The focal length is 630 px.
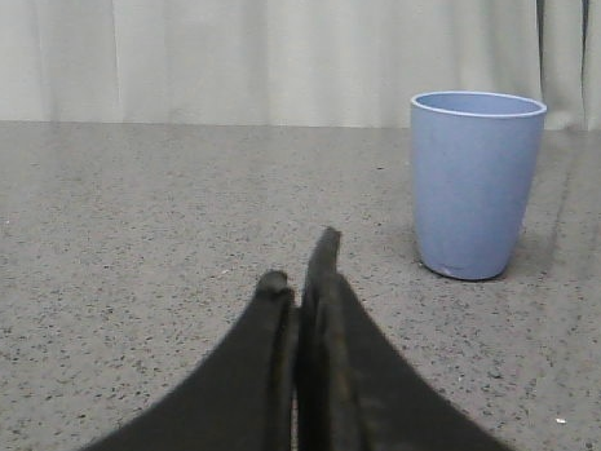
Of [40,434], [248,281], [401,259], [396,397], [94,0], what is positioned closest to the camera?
[396,397]

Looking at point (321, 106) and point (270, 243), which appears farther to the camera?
point (321, 106)

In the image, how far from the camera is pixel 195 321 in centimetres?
34.3

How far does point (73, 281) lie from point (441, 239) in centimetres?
22.1

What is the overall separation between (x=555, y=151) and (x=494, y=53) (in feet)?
0.494

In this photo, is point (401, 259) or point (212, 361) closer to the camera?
point (212, 361)

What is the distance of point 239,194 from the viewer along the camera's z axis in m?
0.539

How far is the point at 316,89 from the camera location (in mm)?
774

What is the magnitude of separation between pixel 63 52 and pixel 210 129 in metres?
0.196

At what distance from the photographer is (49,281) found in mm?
383

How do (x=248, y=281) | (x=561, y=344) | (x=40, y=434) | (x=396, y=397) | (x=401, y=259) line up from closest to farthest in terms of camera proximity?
(x=396, y=397) → (x=40, y=434) → (x=561, y=344) → (x=248, y=281) → (x=401, y=259)

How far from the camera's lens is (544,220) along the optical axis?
1.612 feet

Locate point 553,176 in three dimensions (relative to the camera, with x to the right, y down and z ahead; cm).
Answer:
(24.2, -4.7, 60.3)

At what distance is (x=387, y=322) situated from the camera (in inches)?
13.54

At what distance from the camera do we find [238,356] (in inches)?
3.33

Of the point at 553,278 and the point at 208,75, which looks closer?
the point at 553,278

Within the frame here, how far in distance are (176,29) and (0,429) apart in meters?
0.572

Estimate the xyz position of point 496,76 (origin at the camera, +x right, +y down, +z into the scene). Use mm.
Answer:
(242, -183, 767)

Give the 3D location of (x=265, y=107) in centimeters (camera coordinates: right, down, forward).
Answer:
(-4.4, -14.7, 78.2)

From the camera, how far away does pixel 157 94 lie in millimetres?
772

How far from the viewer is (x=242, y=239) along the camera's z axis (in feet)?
1.464

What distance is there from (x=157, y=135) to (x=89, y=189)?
200mm

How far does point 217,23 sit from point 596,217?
47.1 cm
